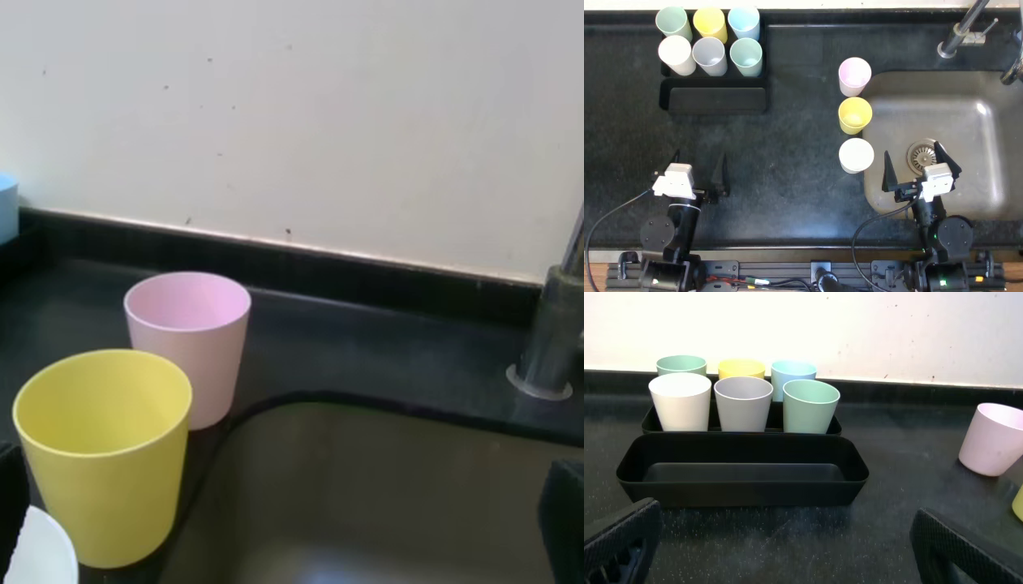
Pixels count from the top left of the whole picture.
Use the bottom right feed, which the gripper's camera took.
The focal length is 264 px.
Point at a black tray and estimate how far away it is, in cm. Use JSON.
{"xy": [741, 482], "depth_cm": 26.8}
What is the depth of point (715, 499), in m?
0.280
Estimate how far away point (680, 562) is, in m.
0.231
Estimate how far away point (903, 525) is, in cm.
28.6
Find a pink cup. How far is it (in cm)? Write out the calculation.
Pixel: (998, 438)
Endpoints: (987, 475), (1013, 407)
Apparent span = sqrt((1013 - 987)^2 + (475 - 407)^2) = 73 px
True span: about 10.5 cm
Distance = focal length * true span / apparent span = 264 * 10.5 / 73 = 38.0 cm
